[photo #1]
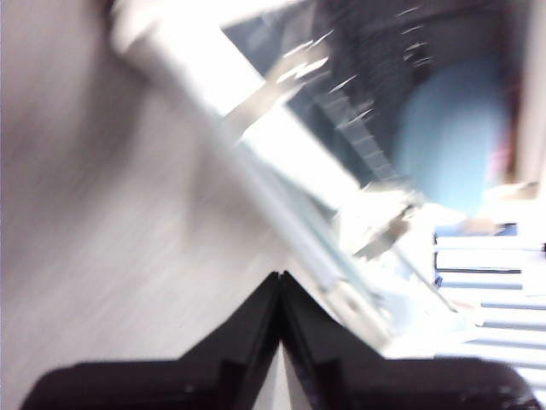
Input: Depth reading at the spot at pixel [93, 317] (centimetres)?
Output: approximately 18.5 cm
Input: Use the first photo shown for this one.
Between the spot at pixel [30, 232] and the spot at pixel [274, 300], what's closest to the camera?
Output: the spot at pixel [274, 300]
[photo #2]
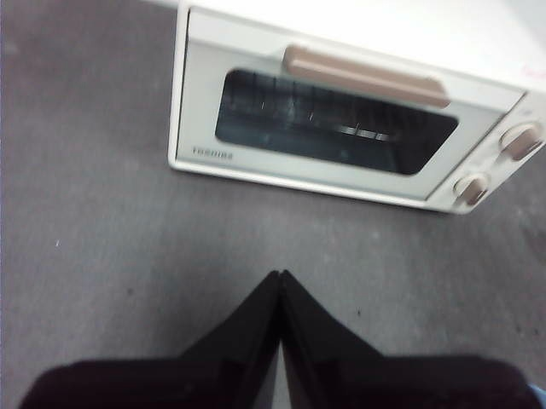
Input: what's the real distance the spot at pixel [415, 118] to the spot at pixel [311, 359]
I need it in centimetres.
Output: approximately 32.7 cm
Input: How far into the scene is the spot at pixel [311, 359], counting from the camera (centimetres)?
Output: approximately 7.8 cm
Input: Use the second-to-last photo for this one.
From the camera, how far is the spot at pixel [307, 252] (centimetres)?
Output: approximately 20.9 cm
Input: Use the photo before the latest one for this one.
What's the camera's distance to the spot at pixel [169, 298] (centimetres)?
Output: approximately 22.6 cm
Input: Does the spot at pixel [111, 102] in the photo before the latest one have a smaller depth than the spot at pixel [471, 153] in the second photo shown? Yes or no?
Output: yes
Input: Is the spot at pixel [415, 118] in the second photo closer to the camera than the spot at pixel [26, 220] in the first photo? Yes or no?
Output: no
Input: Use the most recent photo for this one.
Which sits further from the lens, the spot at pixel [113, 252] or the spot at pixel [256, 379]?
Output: the spot at pixel [113, 252]
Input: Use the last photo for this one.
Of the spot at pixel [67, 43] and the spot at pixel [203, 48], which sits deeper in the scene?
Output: the spot at pixel [67, 43]
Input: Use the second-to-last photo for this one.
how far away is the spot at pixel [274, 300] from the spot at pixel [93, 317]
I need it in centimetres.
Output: approximately 12.0 cm
